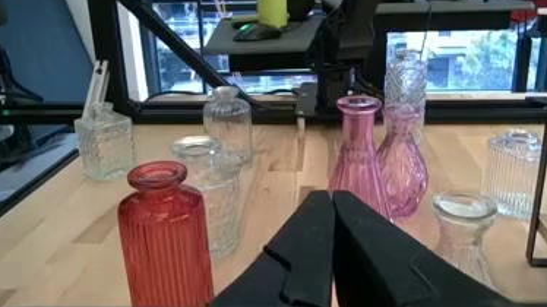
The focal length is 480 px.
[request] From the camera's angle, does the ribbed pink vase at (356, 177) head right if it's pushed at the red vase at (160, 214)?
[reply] no
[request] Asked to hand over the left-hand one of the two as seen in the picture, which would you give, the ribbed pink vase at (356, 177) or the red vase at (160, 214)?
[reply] the red vase
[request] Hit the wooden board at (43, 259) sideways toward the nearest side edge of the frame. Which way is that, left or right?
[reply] left
